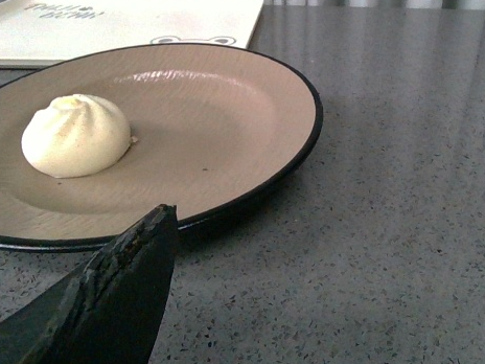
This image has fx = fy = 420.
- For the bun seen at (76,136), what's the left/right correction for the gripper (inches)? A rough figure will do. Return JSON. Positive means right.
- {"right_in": -5}
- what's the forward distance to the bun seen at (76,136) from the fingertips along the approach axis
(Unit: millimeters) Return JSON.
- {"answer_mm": 125}
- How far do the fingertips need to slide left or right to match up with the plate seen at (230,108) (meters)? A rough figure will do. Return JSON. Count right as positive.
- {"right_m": -0.06}
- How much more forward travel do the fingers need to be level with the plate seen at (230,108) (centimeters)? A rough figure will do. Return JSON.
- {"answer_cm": 20}
